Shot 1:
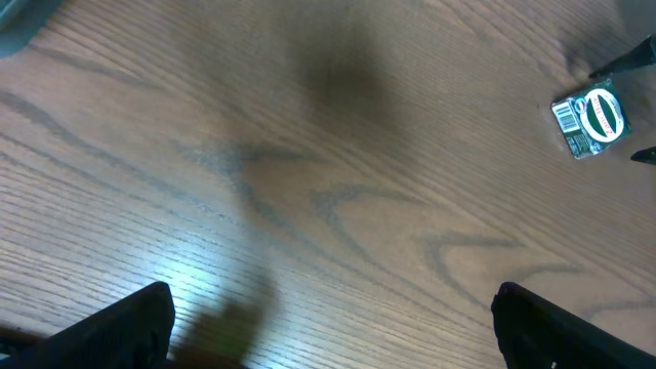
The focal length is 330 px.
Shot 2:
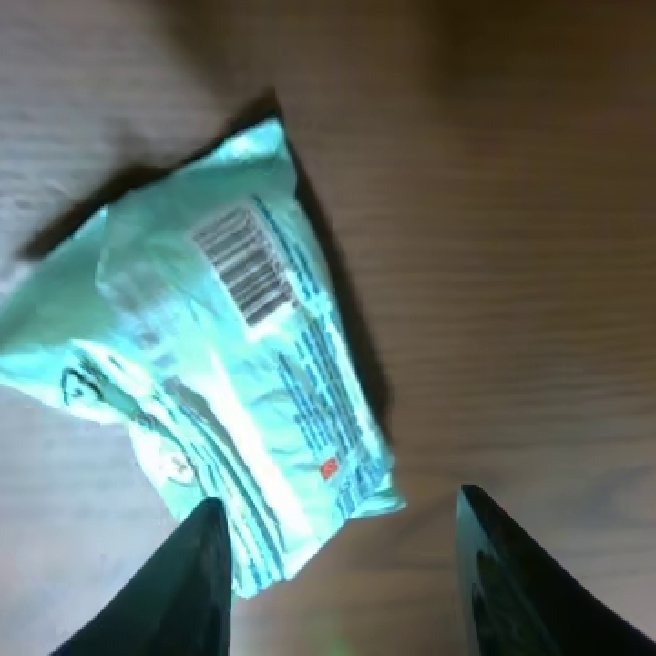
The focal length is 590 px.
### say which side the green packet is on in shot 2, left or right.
Left

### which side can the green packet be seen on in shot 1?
Right

